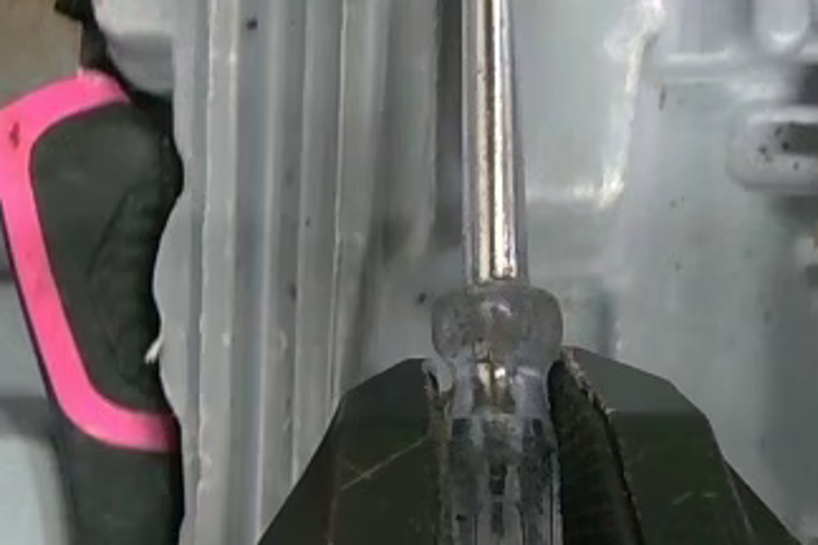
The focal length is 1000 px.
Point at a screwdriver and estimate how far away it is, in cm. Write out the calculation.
Pixel: (498, 326)
Opposite edges: (439, 348), (560, 343)
Apparent span = √((560 − 439)² + (348 − 343)²) = 121 px
Physical span ≈ 1.3 cm
Distance = focal length × physical span ÷ apparent span = 1000 × 1.3 ÷ 121 = 10.7 cm
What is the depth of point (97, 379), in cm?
10.9
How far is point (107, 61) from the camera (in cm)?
11.5
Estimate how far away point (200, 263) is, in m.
0.11
